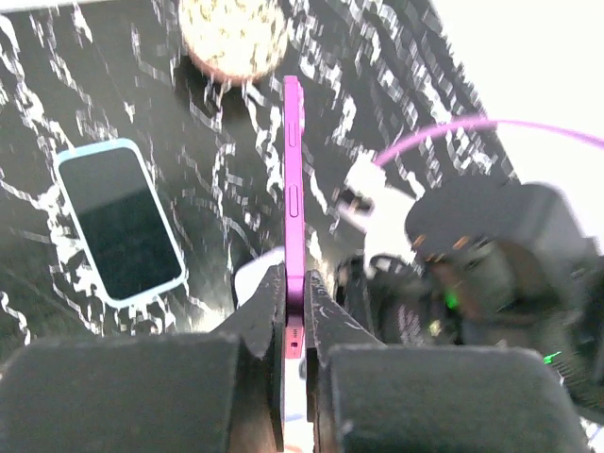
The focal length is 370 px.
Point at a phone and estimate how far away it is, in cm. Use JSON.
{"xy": [111, 200], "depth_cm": 34.6}
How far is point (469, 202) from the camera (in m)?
0.170
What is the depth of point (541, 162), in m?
0.596
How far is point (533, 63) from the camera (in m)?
0.564
